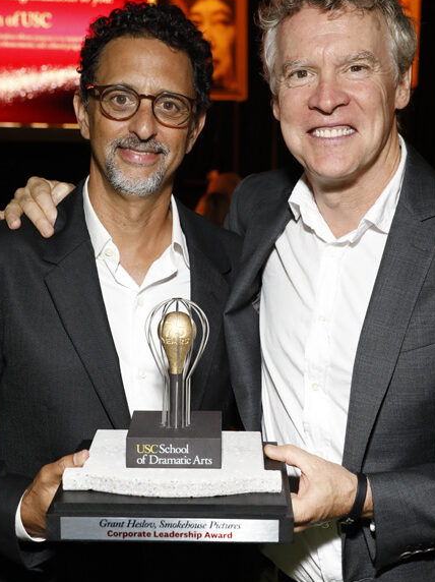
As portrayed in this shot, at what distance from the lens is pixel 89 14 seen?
195 inches

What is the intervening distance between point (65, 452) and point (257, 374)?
454 mm

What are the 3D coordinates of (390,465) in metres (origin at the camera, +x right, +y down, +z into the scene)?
(0.34, 0.34, 1.63)

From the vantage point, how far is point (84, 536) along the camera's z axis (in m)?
1.28

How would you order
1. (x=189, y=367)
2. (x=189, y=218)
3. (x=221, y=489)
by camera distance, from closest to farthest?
1. (x=221, y=489)
2. (x=189, y=367)
3. (x=189, y=218)

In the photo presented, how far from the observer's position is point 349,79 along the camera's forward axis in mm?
1776

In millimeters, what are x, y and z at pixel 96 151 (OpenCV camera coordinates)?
(-271, -311, 1895)

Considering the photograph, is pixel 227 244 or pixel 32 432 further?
pixel 227 244

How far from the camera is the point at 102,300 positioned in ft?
5.63

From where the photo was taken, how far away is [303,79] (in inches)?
71.0

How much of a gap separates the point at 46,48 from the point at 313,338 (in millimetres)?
3849

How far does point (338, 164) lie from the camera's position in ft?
5.69

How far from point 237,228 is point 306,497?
896mm

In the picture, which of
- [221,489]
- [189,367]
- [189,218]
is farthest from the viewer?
[189,218]

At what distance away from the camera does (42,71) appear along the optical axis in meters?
5.06

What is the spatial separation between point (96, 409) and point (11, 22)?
3927mm

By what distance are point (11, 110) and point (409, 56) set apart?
3.71 meters

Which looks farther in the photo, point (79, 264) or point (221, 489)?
point (79, 264)

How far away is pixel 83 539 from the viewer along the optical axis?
1.29 meters

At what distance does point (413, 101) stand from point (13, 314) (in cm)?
782

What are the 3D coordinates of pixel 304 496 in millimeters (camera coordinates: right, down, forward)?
(151, 357, 1464)

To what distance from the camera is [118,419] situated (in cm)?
166

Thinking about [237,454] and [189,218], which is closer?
[237,454]
